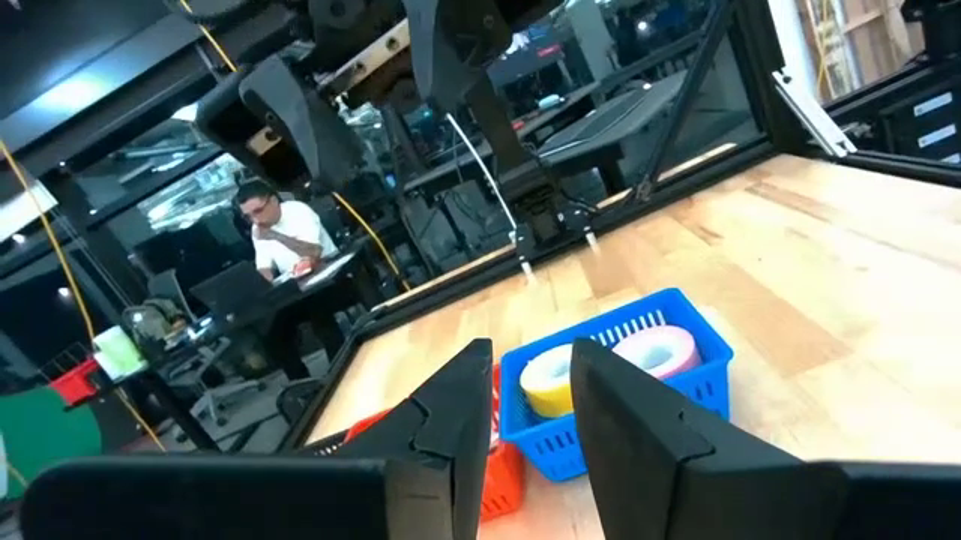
> Find the offset of the yellow tape roll at (545,375) from the fingertip point, expressed in the gripper frame.
4 cm to the right / 14 cm down / 22 cm forward
> Horizontal alignment with the blue basket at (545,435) requires moving which way, left or right?
Right
> Up or down, in the image from the gripper's camera, to point the fingers at the blue basket?
Down
> How deep is the blue basket relative to the fingertips, in the gripper's pointing direction?
16 cm
